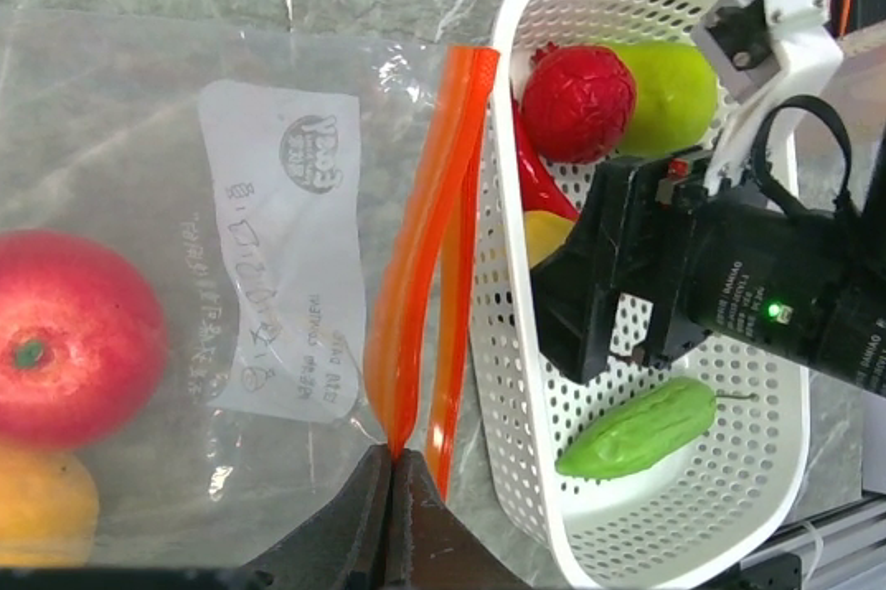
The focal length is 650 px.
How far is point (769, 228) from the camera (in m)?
0.253
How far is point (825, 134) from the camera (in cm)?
51.3
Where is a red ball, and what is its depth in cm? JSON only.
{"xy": [579, 98], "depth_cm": 35.5}
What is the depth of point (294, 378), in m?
0.346
